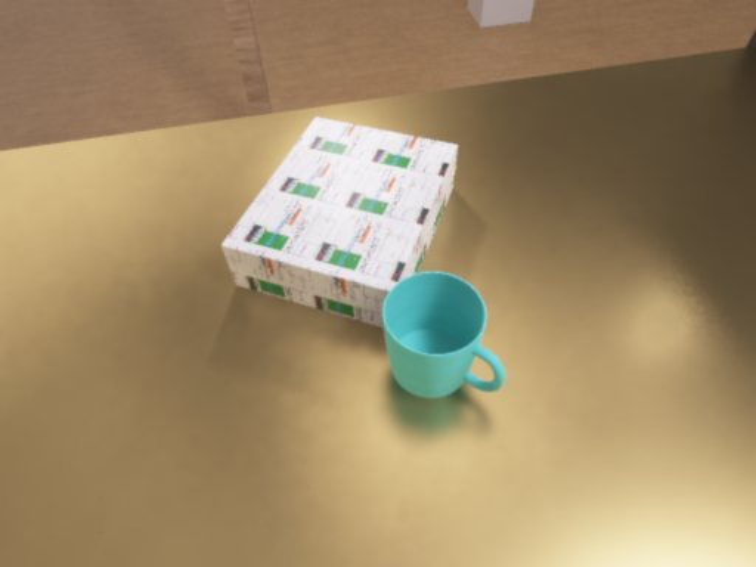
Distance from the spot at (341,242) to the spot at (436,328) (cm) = 13.3
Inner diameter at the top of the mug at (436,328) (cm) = 8.8
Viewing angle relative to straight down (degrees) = 38
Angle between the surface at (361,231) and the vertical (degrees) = 90
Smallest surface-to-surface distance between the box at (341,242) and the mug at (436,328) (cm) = 0.7
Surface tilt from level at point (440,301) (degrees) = 86
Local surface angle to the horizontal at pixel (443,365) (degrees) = 88
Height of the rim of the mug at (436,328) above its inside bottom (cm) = 8.6
